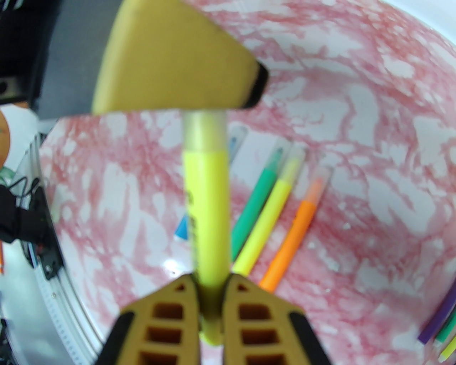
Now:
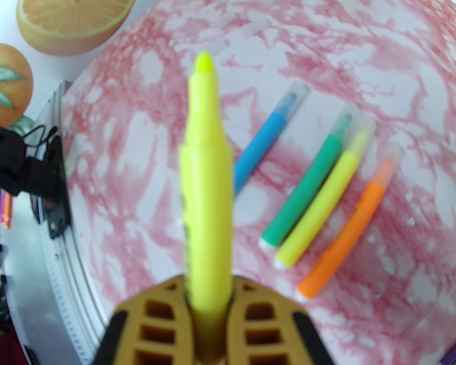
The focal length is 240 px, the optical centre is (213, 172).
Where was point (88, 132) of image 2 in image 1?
[68, 182]
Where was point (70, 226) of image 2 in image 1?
[62, 267]
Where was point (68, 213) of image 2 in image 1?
[59, 255]
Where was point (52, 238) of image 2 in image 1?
[48, 279]
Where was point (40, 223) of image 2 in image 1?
[33, 267]
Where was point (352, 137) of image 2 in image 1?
[284, 166]
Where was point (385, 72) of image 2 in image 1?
[315, 102]
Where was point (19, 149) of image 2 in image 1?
[9, 201]
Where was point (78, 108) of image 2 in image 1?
[55, 160]
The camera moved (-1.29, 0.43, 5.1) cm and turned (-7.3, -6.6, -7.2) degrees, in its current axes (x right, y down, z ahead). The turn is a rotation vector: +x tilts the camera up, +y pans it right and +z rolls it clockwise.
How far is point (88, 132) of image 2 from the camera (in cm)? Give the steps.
Match in image 1: (68, 182)
Lens distortion: too large to triangulate
Estimated depth ≈ 33.4 cm
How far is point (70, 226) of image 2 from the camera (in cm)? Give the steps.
Match in image 1: (62, 267)
Lens distortion: too large to triangulate
Estimated depth ≈ 29.7 cm
